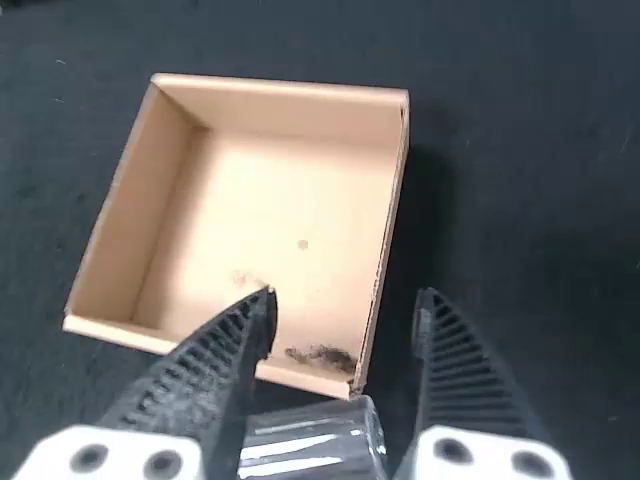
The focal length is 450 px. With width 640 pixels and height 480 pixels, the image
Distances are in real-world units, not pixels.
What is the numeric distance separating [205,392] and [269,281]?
7.18 inches

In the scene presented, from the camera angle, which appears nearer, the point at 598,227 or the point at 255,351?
the point at 255,351

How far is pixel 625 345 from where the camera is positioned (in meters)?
0.22

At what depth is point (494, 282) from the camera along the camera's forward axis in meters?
0.24

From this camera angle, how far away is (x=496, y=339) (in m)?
0.23

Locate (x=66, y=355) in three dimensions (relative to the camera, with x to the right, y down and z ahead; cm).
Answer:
(-15.9, 7.8, 29.3)

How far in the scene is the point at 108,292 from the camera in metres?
0.27

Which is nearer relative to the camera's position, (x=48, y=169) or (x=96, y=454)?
(x=96, y=454)

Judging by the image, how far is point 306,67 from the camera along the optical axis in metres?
0.30

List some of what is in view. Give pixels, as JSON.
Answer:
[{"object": "clear bottle", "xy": [310, 439]}]

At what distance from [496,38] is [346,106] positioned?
11.0cm

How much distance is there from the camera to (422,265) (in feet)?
0.82

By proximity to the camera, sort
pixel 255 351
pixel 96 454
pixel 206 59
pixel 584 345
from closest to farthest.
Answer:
pixel 96 454
pixel 255 351
pixel 584 345
pixel 206 59

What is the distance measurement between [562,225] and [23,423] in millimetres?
342

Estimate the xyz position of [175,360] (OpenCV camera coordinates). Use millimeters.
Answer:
(-29, 27, 95)

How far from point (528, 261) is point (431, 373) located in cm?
16.5

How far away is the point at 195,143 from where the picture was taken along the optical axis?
0.31 m

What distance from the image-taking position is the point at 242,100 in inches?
10.50
